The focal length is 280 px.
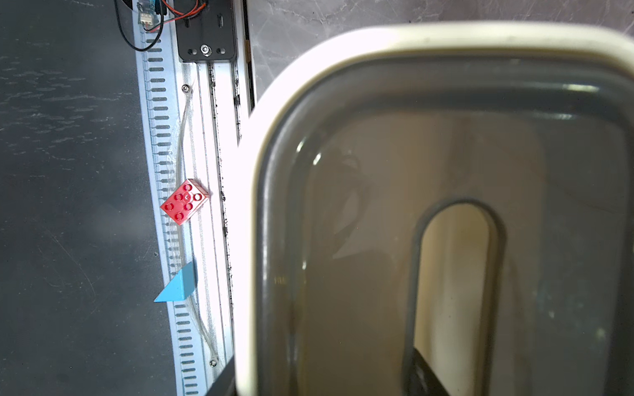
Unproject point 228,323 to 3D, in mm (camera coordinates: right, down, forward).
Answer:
(-125, 165, 398)

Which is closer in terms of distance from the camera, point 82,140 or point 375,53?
point 375,53

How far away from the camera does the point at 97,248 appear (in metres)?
0.38

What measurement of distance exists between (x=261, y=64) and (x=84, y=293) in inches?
14.47

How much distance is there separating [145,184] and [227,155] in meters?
0.11

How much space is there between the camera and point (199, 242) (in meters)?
0.39

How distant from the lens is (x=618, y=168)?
0.07m

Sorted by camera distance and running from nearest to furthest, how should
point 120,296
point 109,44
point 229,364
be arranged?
point 229,364
point 109,44
point 120,296

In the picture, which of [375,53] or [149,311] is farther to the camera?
[149,311]

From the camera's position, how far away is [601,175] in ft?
0.23

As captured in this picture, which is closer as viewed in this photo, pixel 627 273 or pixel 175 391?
pixel 627 273

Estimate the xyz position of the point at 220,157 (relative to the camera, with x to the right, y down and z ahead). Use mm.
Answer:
(-129, -50, 385)

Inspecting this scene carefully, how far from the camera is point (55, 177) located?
369 millimetres

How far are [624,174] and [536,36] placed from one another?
0.04 meters

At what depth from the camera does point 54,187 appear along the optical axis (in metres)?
0.37

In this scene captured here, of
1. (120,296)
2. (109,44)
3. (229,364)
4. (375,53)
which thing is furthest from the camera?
(120,296)

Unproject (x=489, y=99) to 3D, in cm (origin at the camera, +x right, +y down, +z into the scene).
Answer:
(4.2, -2.2, 6.6)

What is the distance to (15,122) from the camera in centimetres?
36.2

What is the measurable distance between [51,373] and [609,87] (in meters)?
0.59

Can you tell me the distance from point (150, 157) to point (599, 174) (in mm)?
421

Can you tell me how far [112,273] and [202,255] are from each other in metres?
0.12

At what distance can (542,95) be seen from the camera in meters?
0.07

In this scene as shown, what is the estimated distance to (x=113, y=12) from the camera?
14.17 inches
